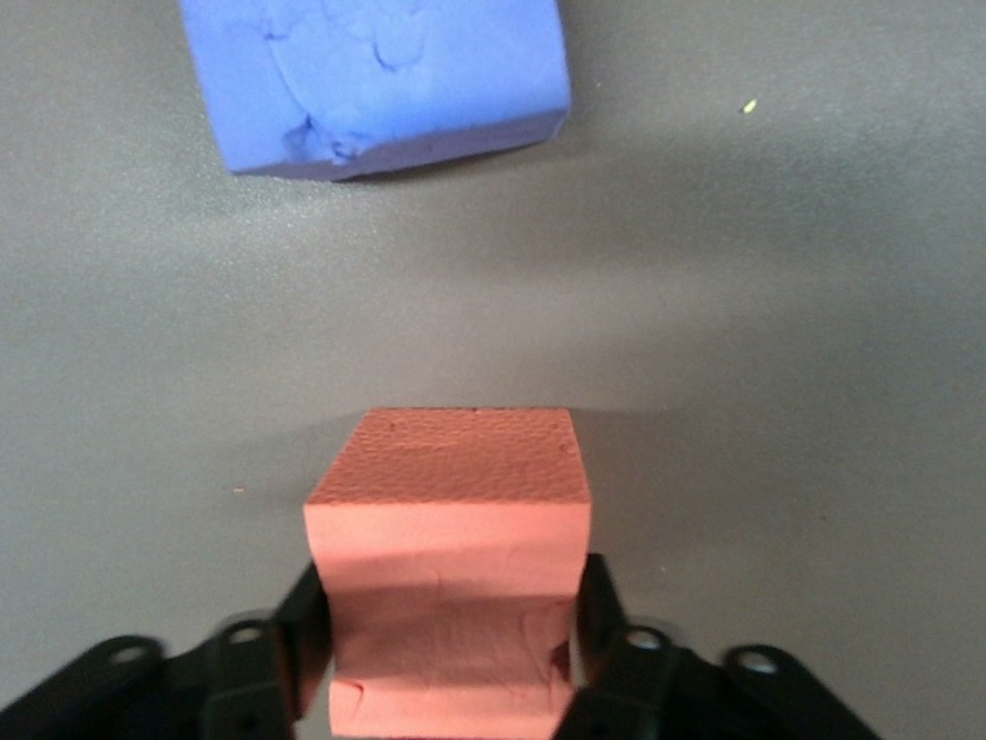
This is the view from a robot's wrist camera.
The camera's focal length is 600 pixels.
> Are my finger tips less than 0.028 meters off from the orange block seen at (x=449, y=532)? (Y/N)
N
